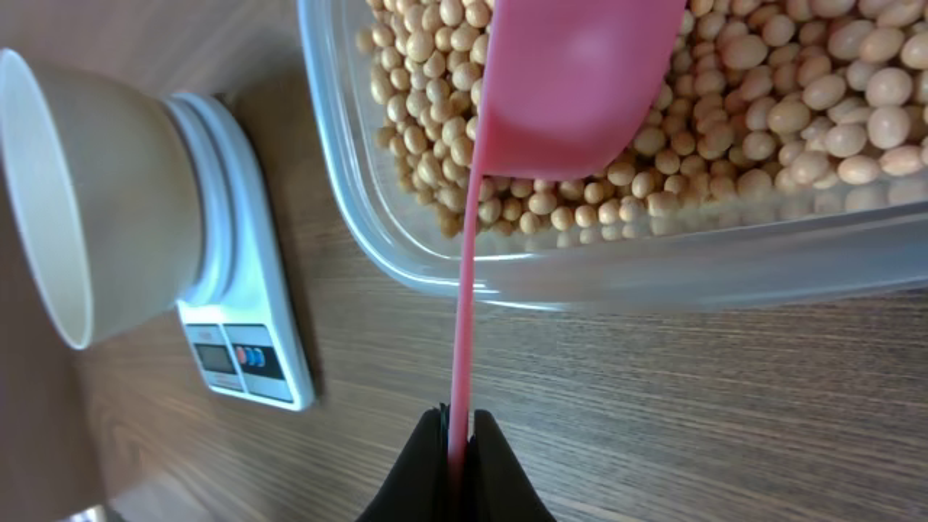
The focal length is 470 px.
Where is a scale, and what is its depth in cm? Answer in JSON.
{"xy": [234, 306], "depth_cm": 31.1}
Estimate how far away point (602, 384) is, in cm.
17.2
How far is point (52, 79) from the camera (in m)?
0.222
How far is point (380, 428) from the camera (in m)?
0.267
